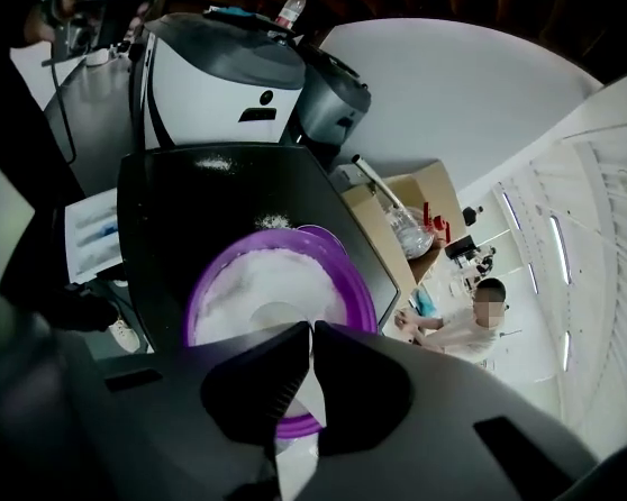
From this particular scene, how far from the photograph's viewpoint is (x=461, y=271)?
420.7cm

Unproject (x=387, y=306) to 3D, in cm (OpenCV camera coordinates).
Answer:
(20.0, 15.4, 43.5)

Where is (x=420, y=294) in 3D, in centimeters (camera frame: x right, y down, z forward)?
(79.9, 34.0, 113.5)

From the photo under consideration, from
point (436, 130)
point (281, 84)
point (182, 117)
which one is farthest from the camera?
point (436, 130)

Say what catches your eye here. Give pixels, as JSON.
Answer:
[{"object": "white scoop", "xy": [312, 398]}]

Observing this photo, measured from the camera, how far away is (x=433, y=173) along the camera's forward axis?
92.0 cm

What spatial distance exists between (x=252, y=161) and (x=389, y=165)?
1158 millimetres

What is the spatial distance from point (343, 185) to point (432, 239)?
58.7 centimetres

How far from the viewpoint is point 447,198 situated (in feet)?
3.07

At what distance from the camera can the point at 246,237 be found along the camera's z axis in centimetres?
13.2

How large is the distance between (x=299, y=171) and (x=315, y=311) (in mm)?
401

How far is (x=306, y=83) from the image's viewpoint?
66.9 centimetres

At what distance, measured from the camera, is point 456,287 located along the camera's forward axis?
378.0 centimetres

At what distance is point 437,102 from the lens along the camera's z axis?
721 mm

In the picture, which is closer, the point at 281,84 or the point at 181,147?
the point at 181,147

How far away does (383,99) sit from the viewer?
92.3 centimetres

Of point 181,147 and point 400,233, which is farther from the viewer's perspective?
point 400,233

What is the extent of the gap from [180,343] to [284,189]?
1.198 feet
